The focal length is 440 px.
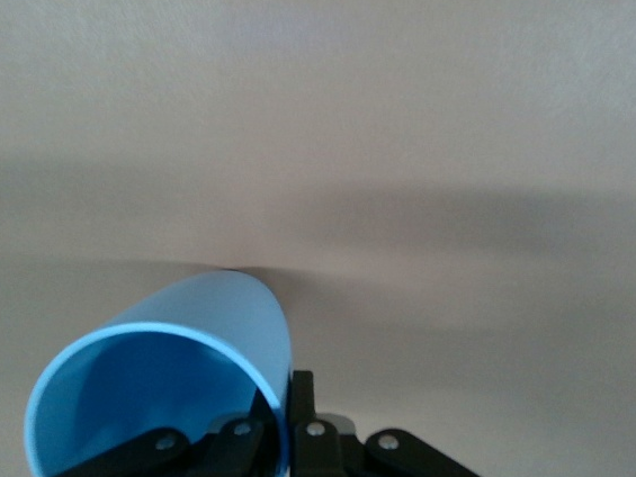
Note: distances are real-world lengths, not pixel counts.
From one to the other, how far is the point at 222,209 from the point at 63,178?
79mm

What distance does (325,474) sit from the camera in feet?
0.303

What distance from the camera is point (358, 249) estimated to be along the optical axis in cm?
22.2

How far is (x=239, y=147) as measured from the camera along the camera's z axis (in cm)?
20.8

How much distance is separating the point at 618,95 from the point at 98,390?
0.835 ft

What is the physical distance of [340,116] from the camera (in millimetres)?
203

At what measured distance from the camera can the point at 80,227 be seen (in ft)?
0.724

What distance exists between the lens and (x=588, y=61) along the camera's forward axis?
0.195m

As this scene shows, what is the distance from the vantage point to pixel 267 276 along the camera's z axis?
0.746 feet

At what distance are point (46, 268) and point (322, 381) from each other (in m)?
0.160

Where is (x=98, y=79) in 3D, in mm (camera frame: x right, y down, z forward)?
(-101, -73, 199)

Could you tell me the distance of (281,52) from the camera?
0.195 metres

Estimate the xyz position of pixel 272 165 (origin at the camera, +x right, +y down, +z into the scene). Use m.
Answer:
(-0.022, -0.035, 0.210)

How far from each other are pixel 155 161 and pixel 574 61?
199 millimetres

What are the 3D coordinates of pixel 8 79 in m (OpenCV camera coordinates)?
(-0.143, -0.074, 0.200)

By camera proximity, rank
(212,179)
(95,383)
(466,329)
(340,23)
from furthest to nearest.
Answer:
(466,329), (212,179), (340,23), (95,383)

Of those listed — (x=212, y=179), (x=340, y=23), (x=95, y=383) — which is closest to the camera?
(x=95, y=383)

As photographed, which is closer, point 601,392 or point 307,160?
point 307,160

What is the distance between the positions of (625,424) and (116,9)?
34.7 cm

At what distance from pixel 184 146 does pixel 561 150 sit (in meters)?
0.180

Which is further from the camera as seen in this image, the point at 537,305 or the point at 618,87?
the point at 537,305

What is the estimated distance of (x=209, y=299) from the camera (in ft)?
0.527

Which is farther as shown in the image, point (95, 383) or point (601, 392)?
point (601, 392)
